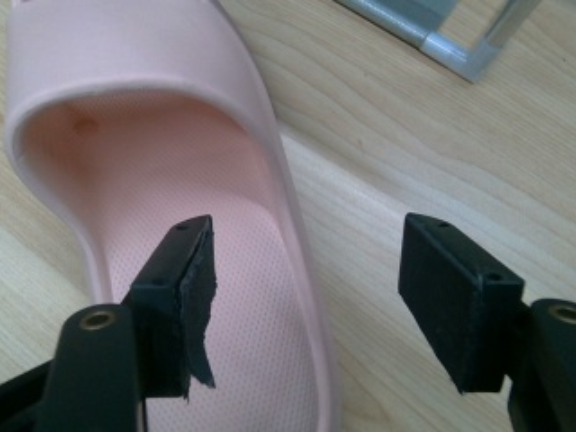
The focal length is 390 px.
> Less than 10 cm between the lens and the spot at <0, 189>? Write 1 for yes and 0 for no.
0
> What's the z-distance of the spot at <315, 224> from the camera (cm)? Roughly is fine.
19 cm.
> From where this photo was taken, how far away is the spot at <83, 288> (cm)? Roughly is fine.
18 cm.
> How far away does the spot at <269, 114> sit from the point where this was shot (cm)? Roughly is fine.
18 cm.
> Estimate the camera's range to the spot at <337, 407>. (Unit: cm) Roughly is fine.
15 cm.
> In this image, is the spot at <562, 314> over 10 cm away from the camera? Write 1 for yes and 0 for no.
0
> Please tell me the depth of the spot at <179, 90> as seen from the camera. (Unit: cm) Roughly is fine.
12 cm.
